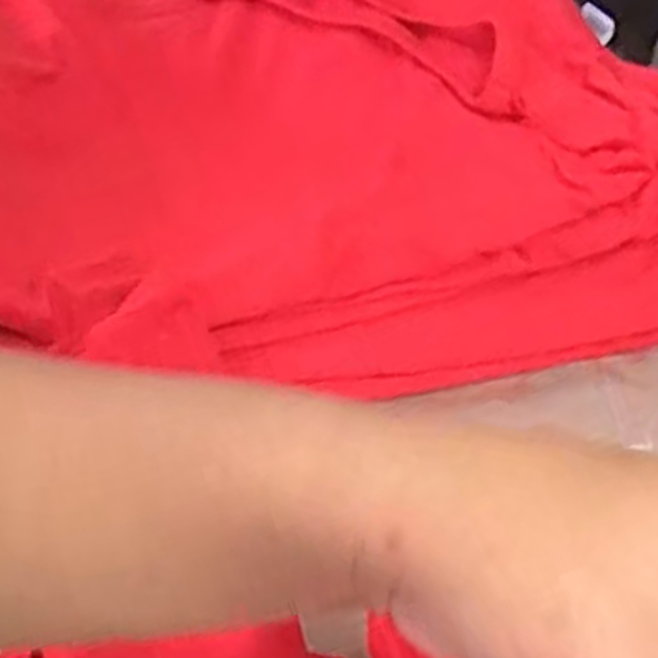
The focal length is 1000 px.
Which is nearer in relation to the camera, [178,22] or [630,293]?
[630,293]

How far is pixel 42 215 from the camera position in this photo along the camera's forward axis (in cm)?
49.5

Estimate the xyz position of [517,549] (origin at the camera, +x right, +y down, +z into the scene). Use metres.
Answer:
(0.034, 0.040, 0.192)

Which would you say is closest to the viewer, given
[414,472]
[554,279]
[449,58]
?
[414,472]

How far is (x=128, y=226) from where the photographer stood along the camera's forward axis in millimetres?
522

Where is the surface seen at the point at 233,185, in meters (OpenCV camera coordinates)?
(-0.054, -0.081, 0.558)

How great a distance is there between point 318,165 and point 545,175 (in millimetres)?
125

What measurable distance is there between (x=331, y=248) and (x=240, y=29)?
209 millimetres

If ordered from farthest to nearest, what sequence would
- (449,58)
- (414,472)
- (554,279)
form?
(449,58) > (554,279) > (414,472)

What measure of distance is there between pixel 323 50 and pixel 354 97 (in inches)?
2.08

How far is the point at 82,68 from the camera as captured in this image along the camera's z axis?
0.58 metres

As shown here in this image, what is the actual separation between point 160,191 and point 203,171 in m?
0.03

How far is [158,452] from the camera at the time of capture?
22.9 centimetres

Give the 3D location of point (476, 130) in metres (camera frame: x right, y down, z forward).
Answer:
(0.085, -0.116, 0.591)

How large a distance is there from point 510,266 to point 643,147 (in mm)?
98

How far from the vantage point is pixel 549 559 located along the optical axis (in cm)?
19.0

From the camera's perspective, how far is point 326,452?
21.2cm

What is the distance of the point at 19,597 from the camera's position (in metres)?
0.25

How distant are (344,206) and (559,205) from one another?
0.11 meters

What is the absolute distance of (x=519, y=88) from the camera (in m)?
0.60

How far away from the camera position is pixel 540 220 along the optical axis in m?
0.54

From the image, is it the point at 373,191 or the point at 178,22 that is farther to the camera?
the point at 178,22
